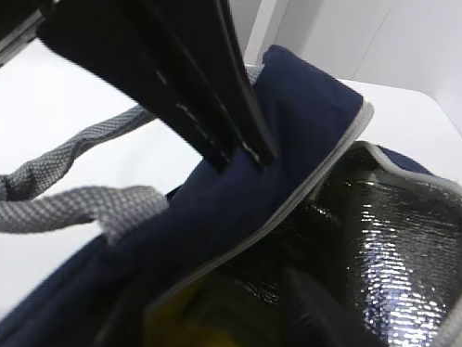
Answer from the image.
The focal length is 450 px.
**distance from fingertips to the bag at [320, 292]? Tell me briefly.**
It's 1.2 inches.

